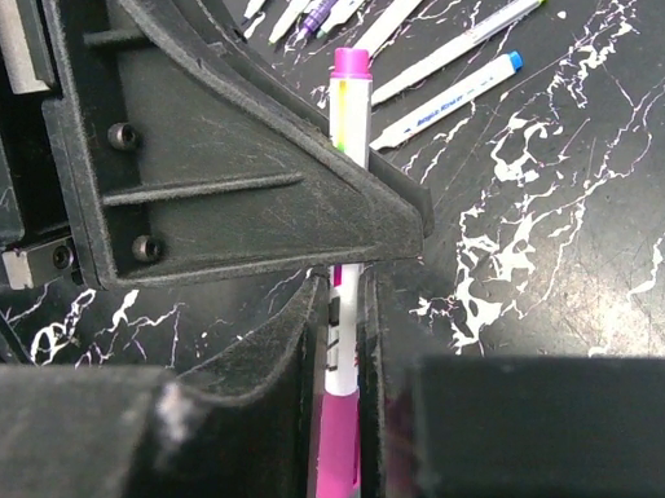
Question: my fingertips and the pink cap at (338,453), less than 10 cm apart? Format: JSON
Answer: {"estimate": true}

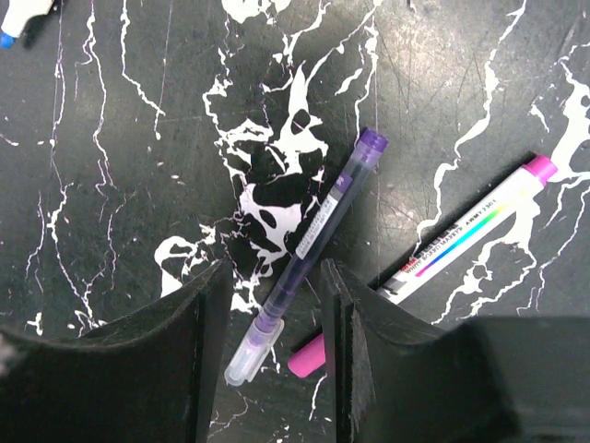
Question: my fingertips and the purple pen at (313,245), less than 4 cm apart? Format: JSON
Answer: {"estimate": true}

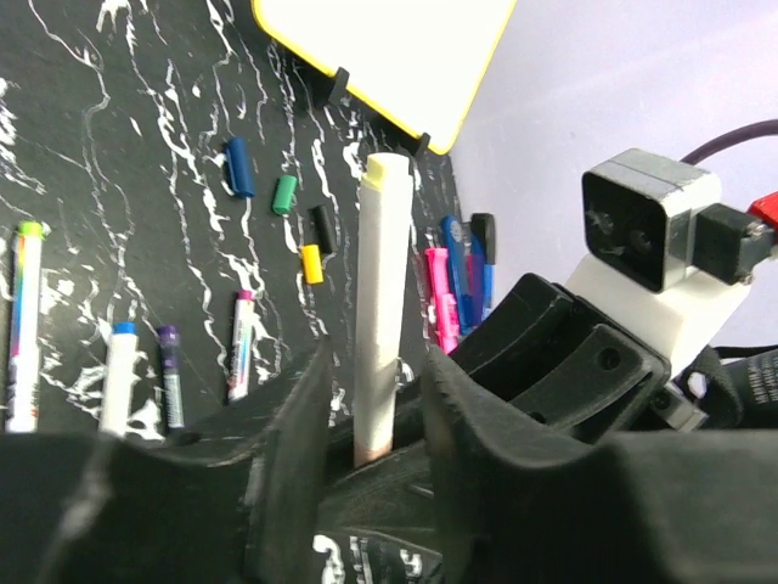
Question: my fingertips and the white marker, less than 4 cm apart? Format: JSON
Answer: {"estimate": true}

